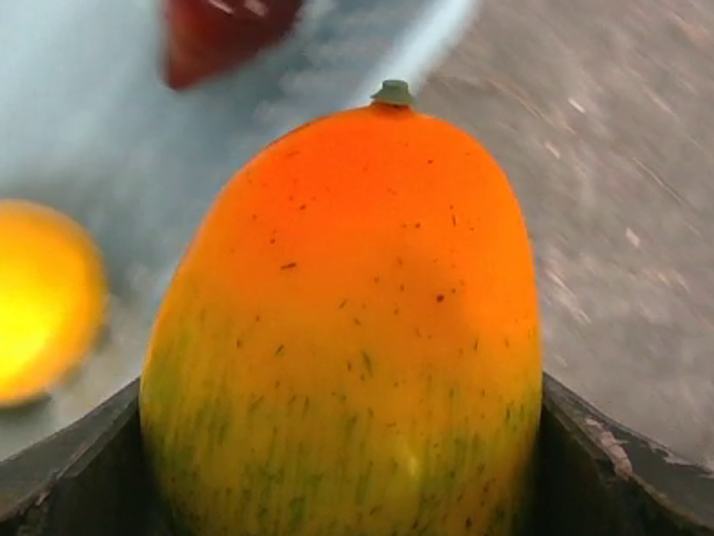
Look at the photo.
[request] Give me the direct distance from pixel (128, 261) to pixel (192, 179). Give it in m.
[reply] About 0.039 metres.
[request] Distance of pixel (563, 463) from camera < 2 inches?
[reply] No.
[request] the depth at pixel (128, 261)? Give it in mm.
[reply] About 268 millimetres.
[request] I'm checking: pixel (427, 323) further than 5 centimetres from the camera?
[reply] Yes.
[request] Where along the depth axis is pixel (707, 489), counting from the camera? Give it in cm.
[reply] About 8.3 centimetres.
